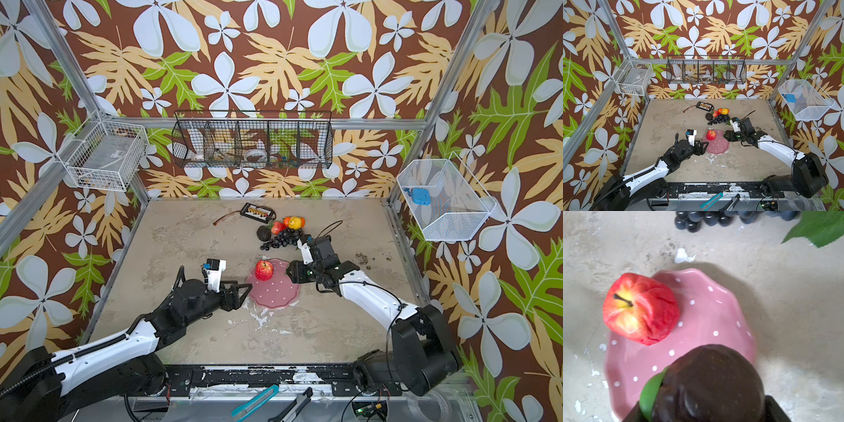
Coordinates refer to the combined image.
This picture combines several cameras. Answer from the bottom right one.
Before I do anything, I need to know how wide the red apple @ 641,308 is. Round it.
7 centimeters
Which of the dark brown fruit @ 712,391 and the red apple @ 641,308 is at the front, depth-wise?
the dark brown fruit
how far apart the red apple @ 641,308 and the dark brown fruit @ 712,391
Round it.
11 centimeters
